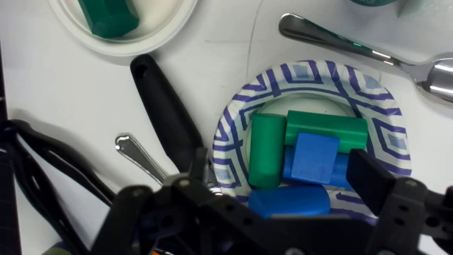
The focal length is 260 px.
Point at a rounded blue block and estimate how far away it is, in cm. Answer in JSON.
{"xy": [288, 200], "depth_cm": 18.8}
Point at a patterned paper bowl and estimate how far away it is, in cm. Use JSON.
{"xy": [391, 142], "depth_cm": 18.2}
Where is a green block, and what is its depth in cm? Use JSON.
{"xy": [112, 18], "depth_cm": 20.6}
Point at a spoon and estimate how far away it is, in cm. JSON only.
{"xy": [339, 40], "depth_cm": 21.4}
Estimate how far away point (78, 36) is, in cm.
23.5
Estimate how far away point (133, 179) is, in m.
0.27
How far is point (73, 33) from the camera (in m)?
0.23
